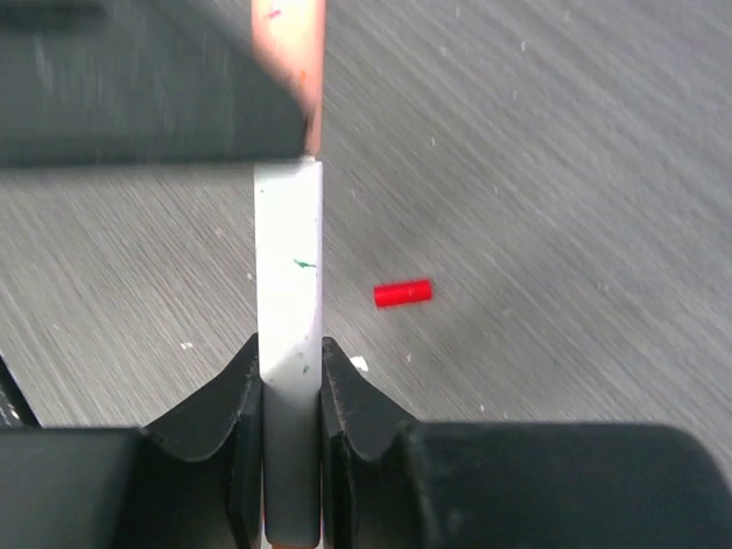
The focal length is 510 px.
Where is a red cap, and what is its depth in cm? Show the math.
Pixel: (410, 291)
Opposite edges: (374, 297), (431, 289)
Size in pixels = sqrt((431 - 374)^2 + (297 - 289)^2) = 58 px
True size: about 3.1 cm
Depth = focal length * true size / size in pixels = 510 * 3.1 / 58 = 27.3 cm
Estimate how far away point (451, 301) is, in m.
0.27
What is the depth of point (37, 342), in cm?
33.9
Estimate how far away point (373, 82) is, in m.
0.30
